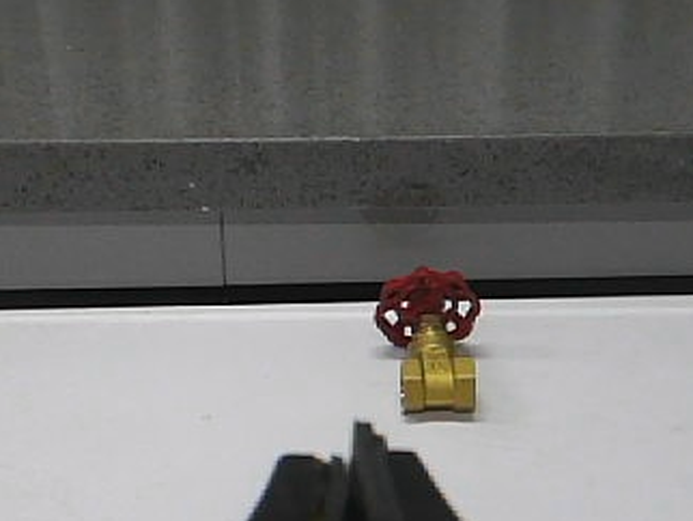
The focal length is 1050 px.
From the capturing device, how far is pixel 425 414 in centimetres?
48.3

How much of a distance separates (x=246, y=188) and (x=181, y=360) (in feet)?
0.322

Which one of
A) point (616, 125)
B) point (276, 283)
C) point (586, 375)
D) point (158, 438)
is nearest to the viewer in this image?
point (158, 438)

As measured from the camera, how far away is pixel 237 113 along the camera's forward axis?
0.589m

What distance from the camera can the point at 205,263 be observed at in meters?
0.590

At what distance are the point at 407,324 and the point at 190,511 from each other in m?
0.156

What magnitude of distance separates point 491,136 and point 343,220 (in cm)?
9.3

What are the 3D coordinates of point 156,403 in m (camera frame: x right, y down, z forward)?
(-0.090, 0.068, 0.496)

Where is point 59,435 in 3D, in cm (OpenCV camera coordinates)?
(-12.9, 7.9, 47.3)

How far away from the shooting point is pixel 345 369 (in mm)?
523

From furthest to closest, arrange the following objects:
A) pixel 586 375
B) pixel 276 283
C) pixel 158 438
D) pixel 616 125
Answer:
pixel 276 283, pixel 616 125, pixel 586 375, pixel 158 438

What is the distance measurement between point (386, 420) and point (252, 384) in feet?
0.236

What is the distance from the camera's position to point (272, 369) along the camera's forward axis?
0.524 m

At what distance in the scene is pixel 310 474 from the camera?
0.380ft

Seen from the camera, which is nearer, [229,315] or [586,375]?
[586,375]

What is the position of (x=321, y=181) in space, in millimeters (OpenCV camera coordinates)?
(-13, -42, 560)

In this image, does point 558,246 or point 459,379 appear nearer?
point 459,379

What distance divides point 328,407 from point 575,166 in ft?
0.616

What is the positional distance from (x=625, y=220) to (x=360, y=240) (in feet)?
0.478

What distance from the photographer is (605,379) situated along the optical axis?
0.508 m

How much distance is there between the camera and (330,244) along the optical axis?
0.586m

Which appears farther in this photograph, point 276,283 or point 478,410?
point 276,283

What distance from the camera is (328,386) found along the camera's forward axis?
1.668ft
